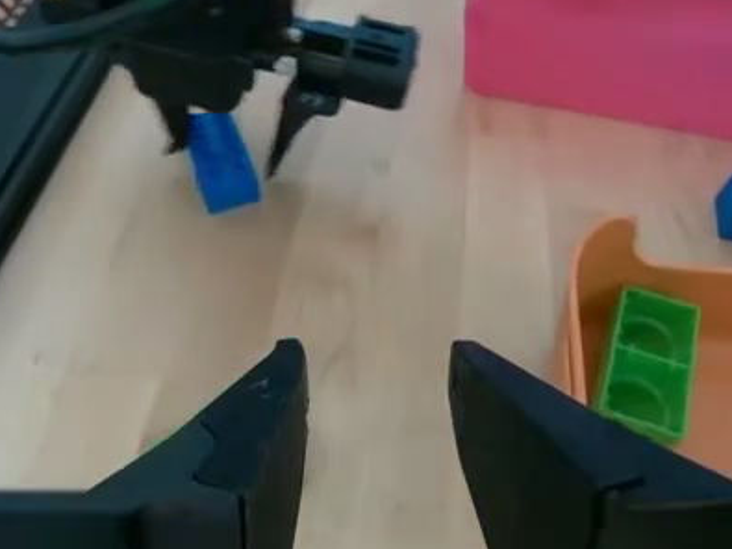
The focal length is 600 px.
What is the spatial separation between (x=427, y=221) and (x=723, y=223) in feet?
0.519

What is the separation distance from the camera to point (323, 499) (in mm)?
254

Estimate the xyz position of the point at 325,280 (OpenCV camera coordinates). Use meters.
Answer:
(-0.022, 0.003, 0.316)

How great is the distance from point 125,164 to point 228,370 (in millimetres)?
158

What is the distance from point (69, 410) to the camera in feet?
0.892

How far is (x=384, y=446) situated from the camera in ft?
0.880

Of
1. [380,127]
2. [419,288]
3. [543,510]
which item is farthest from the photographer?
[380,127]

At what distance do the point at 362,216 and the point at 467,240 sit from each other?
6.0cm

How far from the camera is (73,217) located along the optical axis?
1.101ft

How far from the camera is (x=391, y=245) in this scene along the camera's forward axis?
1.081 ft

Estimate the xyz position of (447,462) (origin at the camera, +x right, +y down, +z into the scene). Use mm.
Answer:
(35, 82, 265)

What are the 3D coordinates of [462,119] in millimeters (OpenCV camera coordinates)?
(60, -98, 386)

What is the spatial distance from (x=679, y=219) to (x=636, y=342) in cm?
10.8

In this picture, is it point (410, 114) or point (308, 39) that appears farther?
point (410, 114)

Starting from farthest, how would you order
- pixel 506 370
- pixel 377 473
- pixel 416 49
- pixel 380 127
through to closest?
pixel 380 127, pixel 416 49, pixel 377 473, pixel 506 370

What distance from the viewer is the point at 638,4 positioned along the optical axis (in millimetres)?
448

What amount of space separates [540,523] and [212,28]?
9.21 inches

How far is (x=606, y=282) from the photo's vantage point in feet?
0.882

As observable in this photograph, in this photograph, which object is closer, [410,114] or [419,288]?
[419,288]

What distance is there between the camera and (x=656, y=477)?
6.3 cm

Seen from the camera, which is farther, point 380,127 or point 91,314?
point 380,127

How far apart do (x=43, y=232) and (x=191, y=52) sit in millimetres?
150

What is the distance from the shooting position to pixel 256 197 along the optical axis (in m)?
0.339
